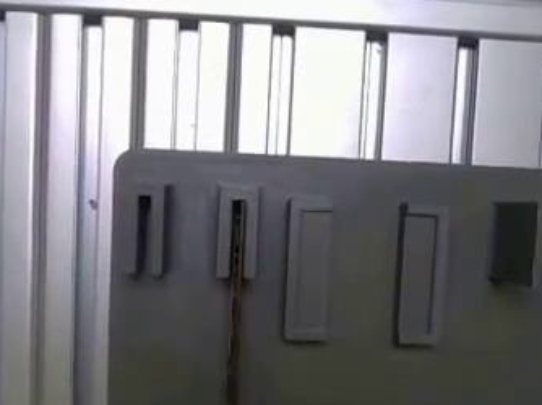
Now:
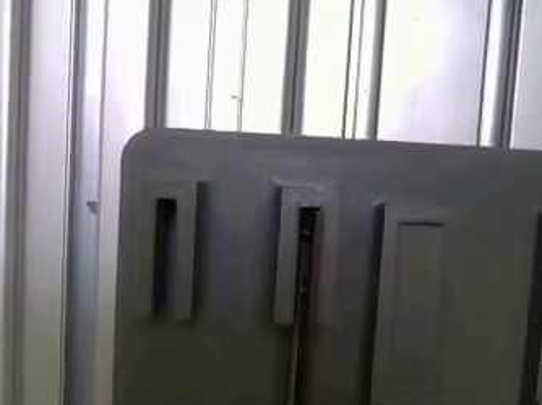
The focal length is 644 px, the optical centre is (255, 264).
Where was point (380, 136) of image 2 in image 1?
[291, 152]
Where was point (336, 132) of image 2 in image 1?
[261, 149]
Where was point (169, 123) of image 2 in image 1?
[146, 145]
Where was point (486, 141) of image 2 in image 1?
[364, 154]
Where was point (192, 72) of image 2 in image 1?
[161, 109]
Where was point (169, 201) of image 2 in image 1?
[146, 197]
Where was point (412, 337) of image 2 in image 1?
[313, 288]
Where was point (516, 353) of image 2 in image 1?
[386, 300]
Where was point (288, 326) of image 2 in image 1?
[225, 279]
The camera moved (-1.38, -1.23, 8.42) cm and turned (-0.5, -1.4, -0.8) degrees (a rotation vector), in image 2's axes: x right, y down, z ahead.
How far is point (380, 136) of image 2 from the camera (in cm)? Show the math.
Match in image 1: (291, 152)
Lens distortion: small
With the camera's turn undone = (291, 152) rotated by (0.5, 1.4, 0.8) degrees = (308, 147)
Shift in x = 308 - 380 = -72 px
Pixels from centre = 308 - 255 = 53 px
Depth = (focal length × move right - pixels from centre × move ahead) / shift = (644 × (-1.38) - 53 × 8.42) / (-72) = (-888.72 - 446.26) / (-72) = -1334.98 / (-72) = 18.5 cm
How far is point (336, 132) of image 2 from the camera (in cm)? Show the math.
Match in image 1: (261, 149)
Lens distortion: small
With the camera's turn undone = (261, 149) rotated by (0.5, 1.4, 0.8) degrees = (278, 143)
Shift in x = 278 - 336 = -58 px
Pixels from centre = 278 - 255 = 23 px
Depth = (focal length × move right - pixels from centre × move ahead) / shift = (644 × (-1.38) - 23 × 8.42) / (-58) = (-888.72 - 193.66) / (-58) = -1082.38 / (-58) = 18.7 cm
